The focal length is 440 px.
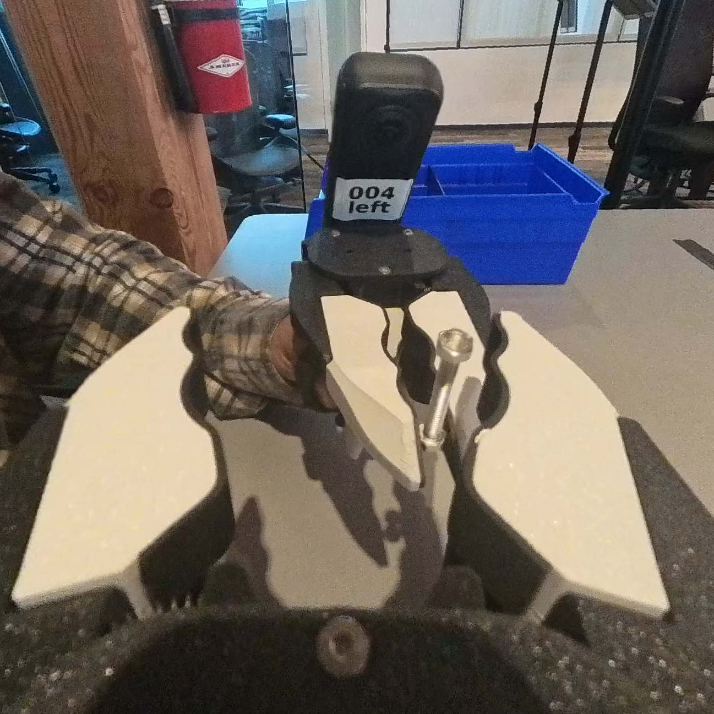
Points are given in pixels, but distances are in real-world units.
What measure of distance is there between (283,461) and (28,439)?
23.2cm

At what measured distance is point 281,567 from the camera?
0.804ft

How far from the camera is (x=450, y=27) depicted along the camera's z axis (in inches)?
163.95

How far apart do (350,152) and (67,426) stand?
17.0cm

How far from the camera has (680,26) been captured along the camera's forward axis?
206.3cm

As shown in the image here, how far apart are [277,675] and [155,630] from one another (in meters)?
0.015

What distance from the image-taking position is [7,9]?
544mm

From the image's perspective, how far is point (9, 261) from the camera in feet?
1.081

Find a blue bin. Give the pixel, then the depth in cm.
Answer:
(504, 212), 42.7 cm

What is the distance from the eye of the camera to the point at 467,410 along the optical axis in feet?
0.529

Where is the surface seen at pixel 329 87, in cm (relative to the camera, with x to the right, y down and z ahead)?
(-28.3, -261.5, 417.5)

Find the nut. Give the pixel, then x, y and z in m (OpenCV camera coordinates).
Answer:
(431, 439), at (0.025, 0.028, 0.154)

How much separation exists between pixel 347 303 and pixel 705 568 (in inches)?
6.10

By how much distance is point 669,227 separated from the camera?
604 millimetres

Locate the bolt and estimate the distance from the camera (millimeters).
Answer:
(444, 384), 139 millimeters

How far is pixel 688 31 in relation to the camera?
206.2cm

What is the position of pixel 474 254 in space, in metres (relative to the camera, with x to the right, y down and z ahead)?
(0.121, -0.108, 0.461)
